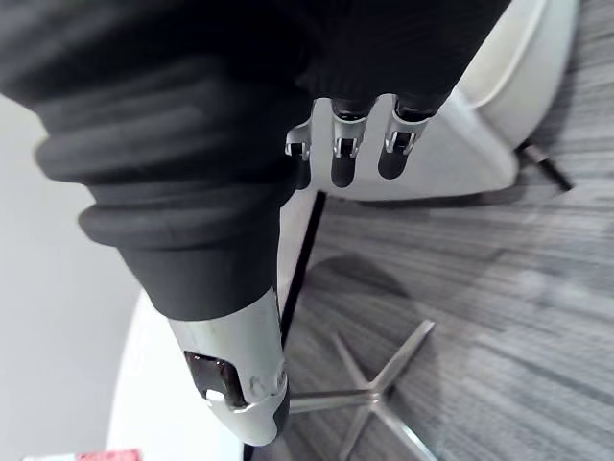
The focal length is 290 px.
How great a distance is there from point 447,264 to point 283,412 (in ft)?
2.293

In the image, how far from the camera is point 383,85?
0.080 metres

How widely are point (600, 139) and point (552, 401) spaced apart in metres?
0.465

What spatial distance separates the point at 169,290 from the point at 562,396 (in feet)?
2.188

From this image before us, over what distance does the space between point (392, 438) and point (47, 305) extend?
90.4cm

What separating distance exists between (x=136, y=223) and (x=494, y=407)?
71.1 centimetres

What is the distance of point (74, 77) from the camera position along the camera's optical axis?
0.142 ft

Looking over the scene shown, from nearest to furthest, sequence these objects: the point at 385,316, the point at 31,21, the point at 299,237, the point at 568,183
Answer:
1. the point at 31,21
2. the point at 568,183
3. the point at 385,316
4. the point at 299,237

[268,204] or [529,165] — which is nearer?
[268,204]

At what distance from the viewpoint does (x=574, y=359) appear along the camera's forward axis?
0.473 meters

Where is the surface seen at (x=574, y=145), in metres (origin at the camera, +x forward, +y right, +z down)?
(0.533, 0.511, -0.179)

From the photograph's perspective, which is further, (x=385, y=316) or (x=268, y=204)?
(x=385, y=316)

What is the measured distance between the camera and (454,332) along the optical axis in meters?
0.639

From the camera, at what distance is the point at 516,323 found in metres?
0.552

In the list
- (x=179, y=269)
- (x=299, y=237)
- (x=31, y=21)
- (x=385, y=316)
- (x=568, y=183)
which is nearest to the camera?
(x=31, y=21)

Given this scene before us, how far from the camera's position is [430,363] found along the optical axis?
0.662 m

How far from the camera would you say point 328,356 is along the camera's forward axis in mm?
919

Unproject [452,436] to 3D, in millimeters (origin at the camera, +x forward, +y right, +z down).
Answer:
(590, 312, 398)

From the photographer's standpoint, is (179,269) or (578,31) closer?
(179,269)

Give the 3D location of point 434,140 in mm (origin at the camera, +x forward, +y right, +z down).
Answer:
(409, 190, -142)

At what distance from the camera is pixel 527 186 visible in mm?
586

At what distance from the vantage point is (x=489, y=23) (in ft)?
0.226

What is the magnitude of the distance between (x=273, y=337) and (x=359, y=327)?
822 mm
